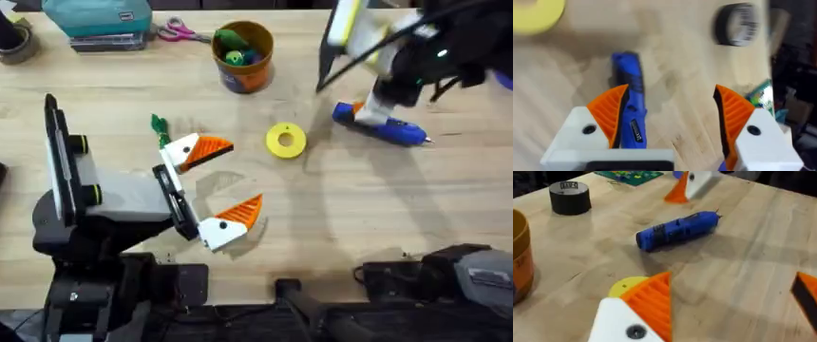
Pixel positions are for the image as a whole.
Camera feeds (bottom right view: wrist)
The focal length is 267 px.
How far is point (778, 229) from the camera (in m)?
0.653
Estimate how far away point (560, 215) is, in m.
0.592
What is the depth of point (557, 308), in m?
0.373
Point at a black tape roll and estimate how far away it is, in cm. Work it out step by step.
Location: (570, 197)
Opposite edges: (550, 200), (589, 195)
Apparent size = sqrt((589 - 550)^2 + (200 - 195)^2) = 39 px
Real size: about 8.4 cm
Distance from the camera = focal length * real size / apparent size = 267 * 8.4 / 39 = 57.5 cm
